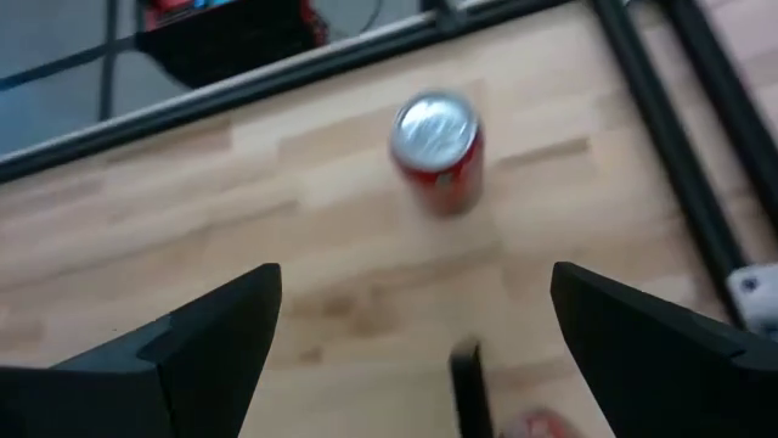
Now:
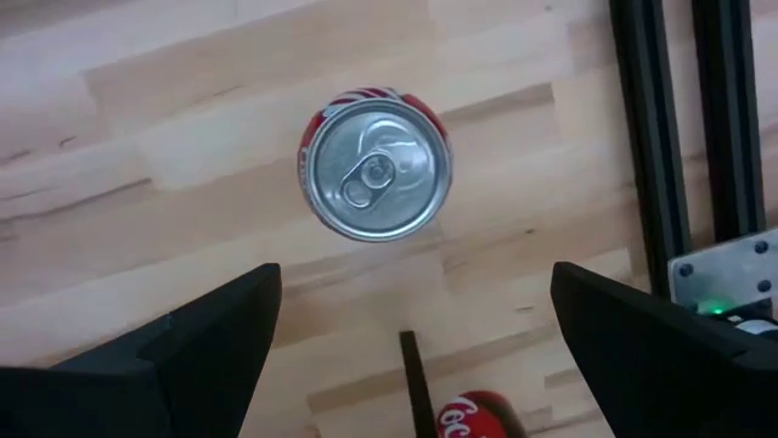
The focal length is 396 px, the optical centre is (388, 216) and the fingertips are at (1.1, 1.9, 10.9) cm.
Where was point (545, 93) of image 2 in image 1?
[583, 144]
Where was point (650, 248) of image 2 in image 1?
[711, 273]
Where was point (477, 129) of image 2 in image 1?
[529, 169]
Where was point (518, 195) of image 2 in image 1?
[568, 220]
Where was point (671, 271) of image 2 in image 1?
[733, 286]
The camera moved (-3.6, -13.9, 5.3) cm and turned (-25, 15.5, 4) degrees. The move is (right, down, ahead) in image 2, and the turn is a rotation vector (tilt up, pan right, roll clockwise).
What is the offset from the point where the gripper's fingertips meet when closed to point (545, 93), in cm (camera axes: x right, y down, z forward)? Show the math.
In image 1: (583, 144)
Lens distortion: small
Without the rotation = (583, 144) rotated by (25, -15.5, -4) degrees = (474, -59)
Parallax in y = -59 - 93 = -152 px
Pixels from centre = -59 - 216 = -275 px
Depth = (focal length * move down - pixels from centre * move ahead) / parallax = (396 * (-13.9) - (-275) * 5.3) / (-152) = (-5504.4 - (-1457.5)) / (-152) = -4046.9 / (-152) = 26.6 cm
Right of the camera = (x - centre x) * depth / focal length = (545 - 388) * 26.6 / 396 = 10.5 cm
Down from the camera = (y - centre y) * depth / focal length = (93 - 216) * 26.6 / 396 = -8.3 cm
Offset = (right, down, depth) - fingertips = (10.5, -8.3, 26.6) - (1.1, 1.9, 10.9) = (9.4, -10.2, 15.7) cm
If I closed now, would that point be between the fingertips? no
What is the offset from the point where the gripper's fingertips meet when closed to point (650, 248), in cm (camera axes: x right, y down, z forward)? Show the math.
In image 1: (711, 273)
Lens distortion: small
Without the rotation = (711, 273) rotated by (25, -15.5, -4) degrees = (567, 83)
Parallax in y = 83 - 248 = -165 px
Pixels from centre = 83 - 216 = -133 px
Depth = (focal length * move down - pixels from centre * move ahead) / parallax = (396 * (-13.9) - (-133) * 5.3) / (-165) = (-5504.4 - (-704.9)) / (-165) = -4799.5 / (-165) = 29.1 cm
Right of the camera ~ 19.5 cm
Down from the camera ~ 2.4 cm
Offset = (right, down, depth) - fingertips = (19.5, 2.4, 29.1) - (1.1, 1.9, 10.9) = (18.4, 0.5, 18.2) cm
If I closed now, would that point be between the fingertips? no
